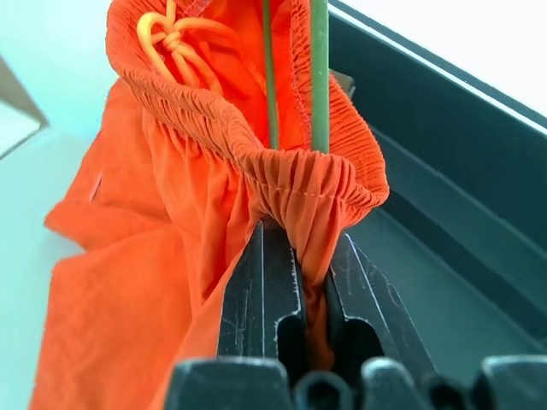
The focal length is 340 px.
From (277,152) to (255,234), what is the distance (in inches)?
0.71

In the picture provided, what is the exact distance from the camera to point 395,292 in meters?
0.07

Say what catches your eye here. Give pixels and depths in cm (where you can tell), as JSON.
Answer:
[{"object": "shorts", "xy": [171, 255]}, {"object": "orange drawstring knot", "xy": [167, 34], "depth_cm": 12.5}, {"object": "wire hanger", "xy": [319, 76]}]

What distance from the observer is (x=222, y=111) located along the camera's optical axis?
0.275 ft

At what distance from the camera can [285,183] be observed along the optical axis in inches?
2.55

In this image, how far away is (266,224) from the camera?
73 millimetres

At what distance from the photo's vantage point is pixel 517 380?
4.6 centimetres

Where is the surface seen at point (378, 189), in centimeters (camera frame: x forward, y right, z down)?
(9.0, 2.9, -0.4)

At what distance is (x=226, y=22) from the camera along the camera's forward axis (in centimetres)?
13.7

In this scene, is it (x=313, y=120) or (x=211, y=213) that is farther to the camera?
(x=211, y=213)

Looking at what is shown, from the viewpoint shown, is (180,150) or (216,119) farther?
(180,150)

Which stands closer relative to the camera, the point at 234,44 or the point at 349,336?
the point at 349,336

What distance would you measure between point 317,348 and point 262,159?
0.04 m

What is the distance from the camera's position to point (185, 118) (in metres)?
0.10

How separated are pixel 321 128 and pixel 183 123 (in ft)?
0.15

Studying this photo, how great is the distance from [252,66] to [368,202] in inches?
3.28

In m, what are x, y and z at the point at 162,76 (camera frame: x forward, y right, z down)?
(0.106, -0.033, -0.040)

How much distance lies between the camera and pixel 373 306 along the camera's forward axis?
6.2 centimetres
